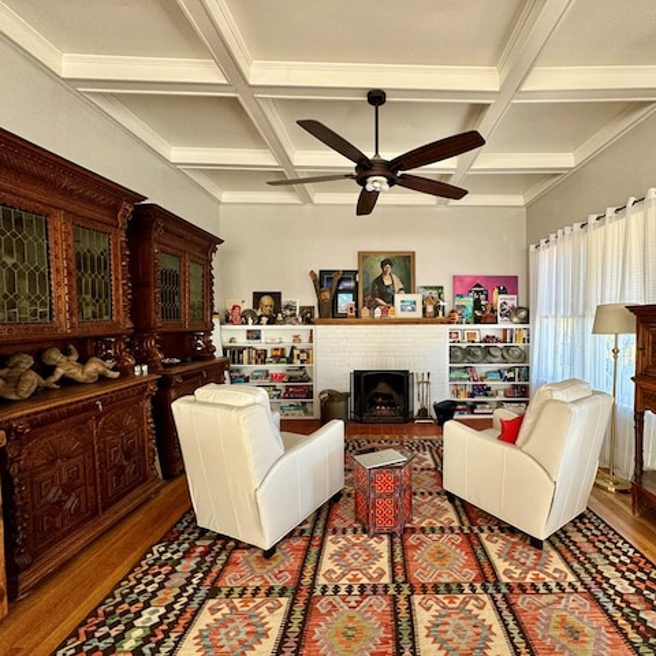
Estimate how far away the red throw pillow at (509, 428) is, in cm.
268.4
